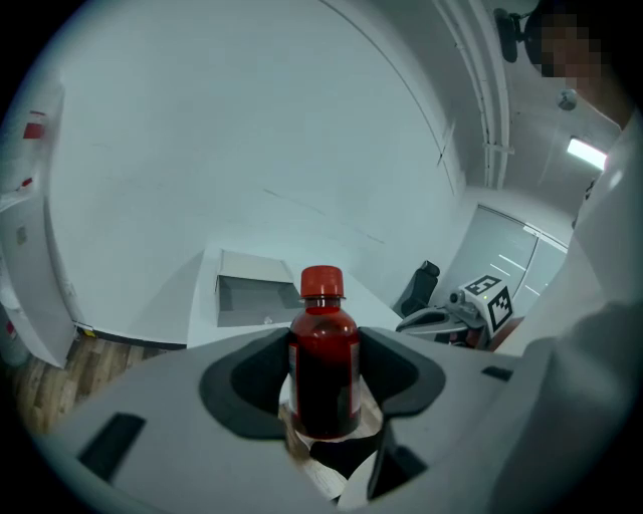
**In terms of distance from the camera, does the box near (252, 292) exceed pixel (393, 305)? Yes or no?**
no

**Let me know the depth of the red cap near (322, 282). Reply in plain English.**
Roughly 11.0 centimeters.

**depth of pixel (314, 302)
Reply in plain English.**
Around 10.7 centimeters.

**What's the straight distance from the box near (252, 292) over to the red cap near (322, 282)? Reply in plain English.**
About 38.9 centimeters, straight-line.

